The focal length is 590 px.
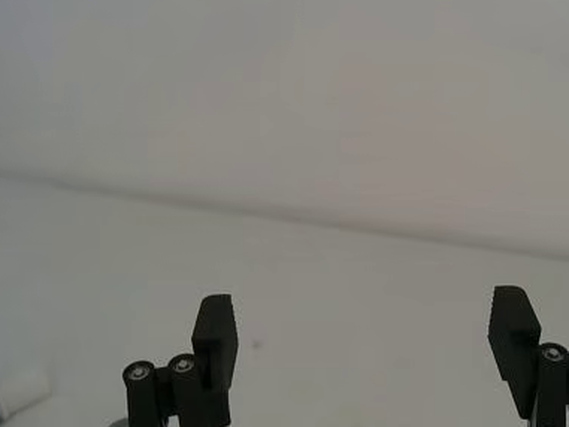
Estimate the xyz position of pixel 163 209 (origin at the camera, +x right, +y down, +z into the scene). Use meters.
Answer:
(-0.103, -0.003, 0.520)

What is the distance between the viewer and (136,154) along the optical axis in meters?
0.51

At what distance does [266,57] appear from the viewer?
0.44 meters

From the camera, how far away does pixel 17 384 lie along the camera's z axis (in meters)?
0.32

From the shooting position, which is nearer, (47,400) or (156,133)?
(47,400)

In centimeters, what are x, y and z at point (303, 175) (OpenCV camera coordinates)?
(1.6, -3.0, 47.1)

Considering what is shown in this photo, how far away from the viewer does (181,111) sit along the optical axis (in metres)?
0.48

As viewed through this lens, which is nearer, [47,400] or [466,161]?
[47,400]

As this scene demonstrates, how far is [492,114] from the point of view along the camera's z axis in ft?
1.30

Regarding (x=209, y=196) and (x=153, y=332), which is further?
(x=209, y=196)

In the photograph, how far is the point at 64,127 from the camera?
1.704ft

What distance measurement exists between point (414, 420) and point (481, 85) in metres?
0.23

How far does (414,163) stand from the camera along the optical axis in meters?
0.43

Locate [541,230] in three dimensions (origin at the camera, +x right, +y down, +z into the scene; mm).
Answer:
(196, 13, 430)

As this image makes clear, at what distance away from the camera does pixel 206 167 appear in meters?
0.50

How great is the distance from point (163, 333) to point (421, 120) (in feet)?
0.75

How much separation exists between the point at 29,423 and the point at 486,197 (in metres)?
0.33

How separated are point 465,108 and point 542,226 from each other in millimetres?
111

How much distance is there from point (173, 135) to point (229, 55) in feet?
0.28

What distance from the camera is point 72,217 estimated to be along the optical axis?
501 millimetres

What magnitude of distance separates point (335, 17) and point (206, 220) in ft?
0.64
